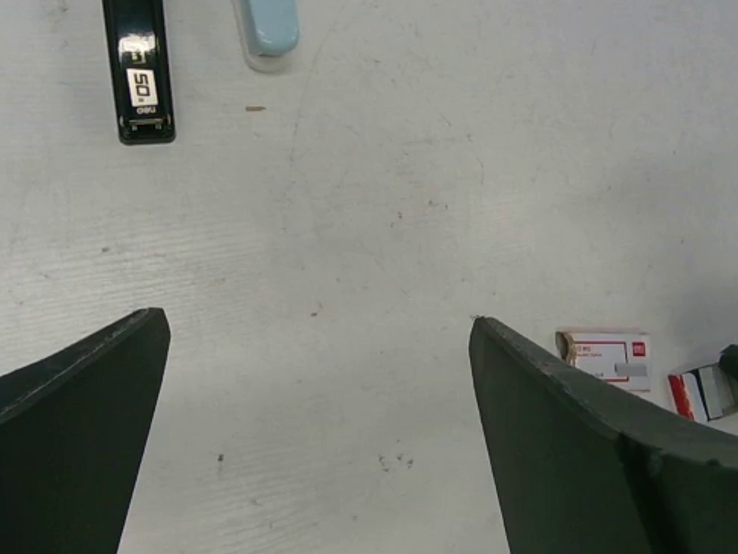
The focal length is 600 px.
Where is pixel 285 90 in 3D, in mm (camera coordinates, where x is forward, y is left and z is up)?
(370, 53, 117)

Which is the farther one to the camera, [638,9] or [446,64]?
[638,9]

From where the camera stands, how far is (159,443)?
1.061 feet

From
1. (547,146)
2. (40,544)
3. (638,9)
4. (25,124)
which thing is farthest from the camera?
(638,9)

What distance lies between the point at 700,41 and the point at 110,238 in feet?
1.548

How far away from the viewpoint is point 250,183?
0.356 meters

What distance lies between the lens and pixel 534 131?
42.5cm

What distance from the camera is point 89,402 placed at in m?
0.103

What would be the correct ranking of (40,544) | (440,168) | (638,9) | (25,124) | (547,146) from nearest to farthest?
1. (40,544)
2. (25,124)
3. (440,168)
4. (547,146)
5. (638,9)

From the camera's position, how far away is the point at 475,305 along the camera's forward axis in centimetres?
39.4

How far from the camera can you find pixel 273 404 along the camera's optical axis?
1.134 ft

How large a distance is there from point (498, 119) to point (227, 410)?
26.3 cm

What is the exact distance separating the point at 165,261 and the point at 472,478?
9.02 inches

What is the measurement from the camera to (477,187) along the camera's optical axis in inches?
15.93

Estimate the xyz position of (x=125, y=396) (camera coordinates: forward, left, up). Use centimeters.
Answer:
(12.1, 5.0, -2.5)

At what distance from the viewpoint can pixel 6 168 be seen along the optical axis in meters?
0.313

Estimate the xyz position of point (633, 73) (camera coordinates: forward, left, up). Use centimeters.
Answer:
(46.0, -20.1, 15.5)

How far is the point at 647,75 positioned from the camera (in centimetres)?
46.4

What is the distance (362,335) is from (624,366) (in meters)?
0.180

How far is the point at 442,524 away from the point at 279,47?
299mm

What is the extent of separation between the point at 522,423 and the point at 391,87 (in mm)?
323

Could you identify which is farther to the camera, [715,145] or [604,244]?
[715,145]

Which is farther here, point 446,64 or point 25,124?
point 446,64
